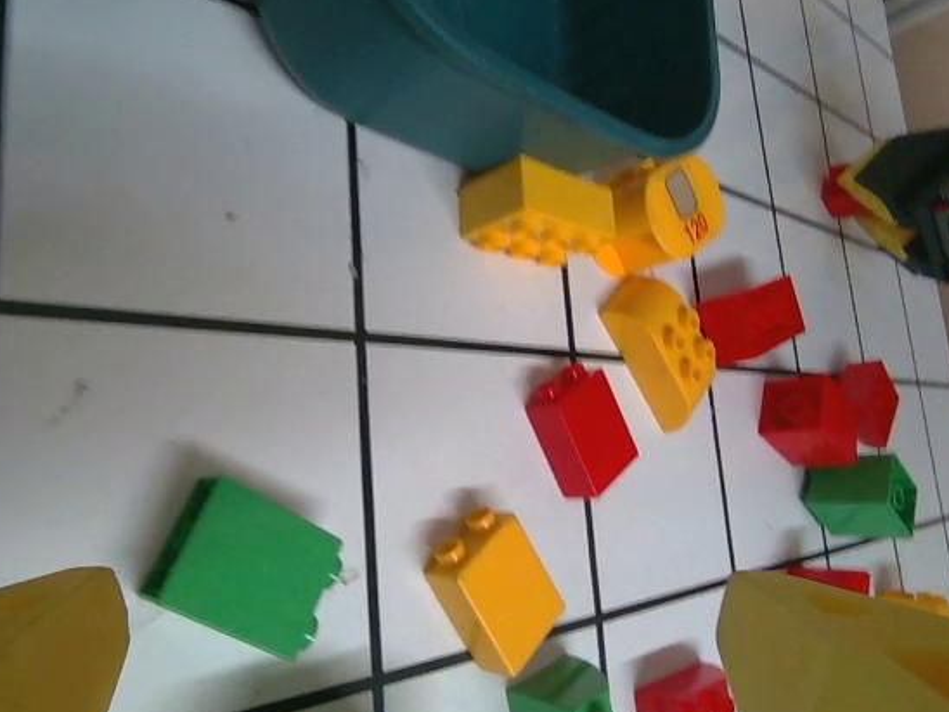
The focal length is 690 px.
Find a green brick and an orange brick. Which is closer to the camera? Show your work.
Green brick: at (243, 563), depth ≈ 16.2 cm
Orange brick: at (494, 589), depth ≈ 20.6 cm
Compare the depths: 16.2 < 20.6
Closer: green brick
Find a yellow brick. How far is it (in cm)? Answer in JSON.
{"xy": [537, 208], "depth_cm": 22.5}
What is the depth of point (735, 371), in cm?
34.7
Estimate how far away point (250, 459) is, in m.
0.18
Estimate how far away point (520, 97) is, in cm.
18.3
